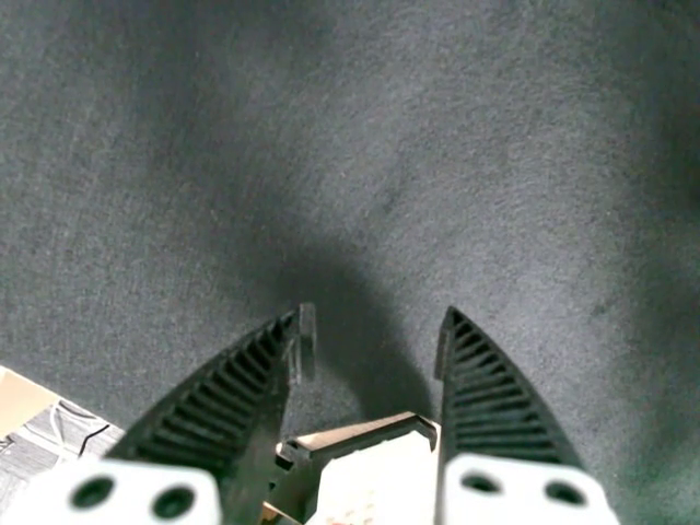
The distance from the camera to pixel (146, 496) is 70 mm.
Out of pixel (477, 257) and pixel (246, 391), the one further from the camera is pixel (477, 257).
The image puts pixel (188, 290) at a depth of 227 mm.
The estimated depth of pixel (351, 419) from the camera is 245 mm.
